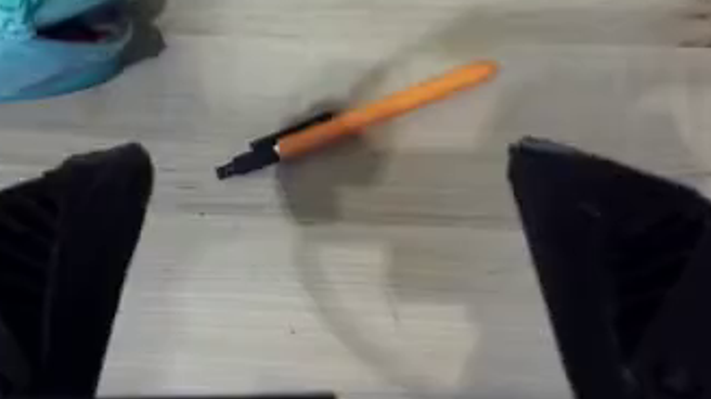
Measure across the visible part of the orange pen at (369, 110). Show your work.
True size ≈ 14.5 cm
Edges: (216, 172), (490, 62)
Apparent size = sqrt((490 - 216)^2 + (172 - 62)^2) = 295 px
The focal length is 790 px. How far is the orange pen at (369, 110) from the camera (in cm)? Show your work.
Depth = focal length * true size / apparent size = 790 * 14.5 / 295 = 38.8 cm
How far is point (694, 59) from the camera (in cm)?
37.8
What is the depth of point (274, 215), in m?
0.40
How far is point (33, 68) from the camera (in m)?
0.34
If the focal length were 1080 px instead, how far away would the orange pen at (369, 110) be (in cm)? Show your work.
Depth = focal length * true size / apparent size = 1080 * 14.5 / 295 = 53.1 cm
